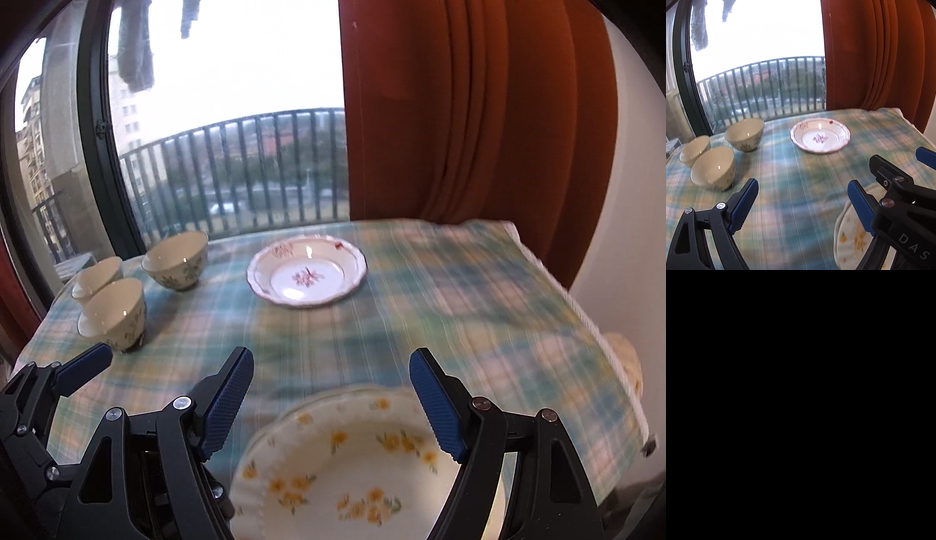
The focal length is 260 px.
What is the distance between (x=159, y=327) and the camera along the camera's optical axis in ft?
1.038

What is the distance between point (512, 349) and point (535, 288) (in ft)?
0.562

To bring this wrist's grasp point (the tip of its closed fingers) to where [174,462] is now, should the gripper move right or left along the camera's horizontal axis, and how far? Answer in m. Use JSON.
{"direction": "left", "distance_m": 0.041}

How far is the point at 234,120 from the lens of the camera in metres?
0.531

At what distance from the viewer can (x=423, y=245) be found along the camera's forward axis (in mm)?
460

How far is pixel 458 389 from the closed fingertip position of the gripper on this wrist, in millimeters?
67

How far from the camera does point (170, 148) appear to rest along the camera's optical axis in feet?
1.686

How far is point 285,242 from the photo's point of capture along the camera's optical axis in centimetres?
42.7

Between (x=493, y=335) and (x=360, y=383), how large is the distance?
186 millimetres

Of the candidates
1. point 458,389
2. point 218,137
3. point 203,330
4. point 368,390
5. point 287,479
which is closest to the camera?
point 458,389

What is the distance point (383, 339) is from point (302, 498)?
0.198 m

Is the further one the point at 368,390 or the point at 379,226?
the point at 379,226

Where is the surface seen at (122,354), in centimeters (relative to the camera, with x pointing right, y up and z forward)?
(-30.3, -10.2, 27.1)

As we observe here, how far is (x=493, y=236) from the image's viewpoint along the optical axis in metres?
0.471

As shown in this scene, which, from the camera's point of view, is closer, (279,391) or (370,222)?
(279,391)

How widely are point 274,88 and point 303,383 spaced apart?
59.6 centimetres

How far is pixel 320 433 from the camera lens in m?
0.173

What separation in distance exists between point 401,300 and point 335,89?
487 millimetres

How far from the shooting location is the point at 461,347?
275 mm

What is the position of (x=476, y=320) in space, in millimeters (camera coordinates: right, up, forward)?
(194, -47, 303)

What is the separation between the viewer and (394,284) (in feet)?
1.225

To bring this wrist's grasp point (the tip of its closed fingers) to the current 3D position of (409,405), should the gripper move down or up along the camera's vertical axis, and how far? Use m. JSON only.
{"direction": "down", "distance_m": 0.061}

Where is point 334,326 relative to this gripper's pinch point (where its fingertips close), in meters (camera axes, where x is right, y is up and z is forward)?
(0.004, -0.015, 0.187)

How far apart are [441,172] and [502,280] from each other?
0.220 m

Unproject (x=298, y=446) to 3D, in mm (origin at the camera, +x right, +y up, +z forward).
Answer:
(-25, -123, 166)

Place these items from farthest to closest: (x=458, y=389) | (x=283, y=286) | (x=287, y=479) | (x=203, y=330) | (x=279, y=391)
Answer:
(x=283, y=286) > (x=203, y=330) > (x=279, y=391) > (x=287, y=479) > (x=458, y=389)

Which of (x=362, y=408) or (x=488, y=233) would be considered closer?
(x=362, y=408)
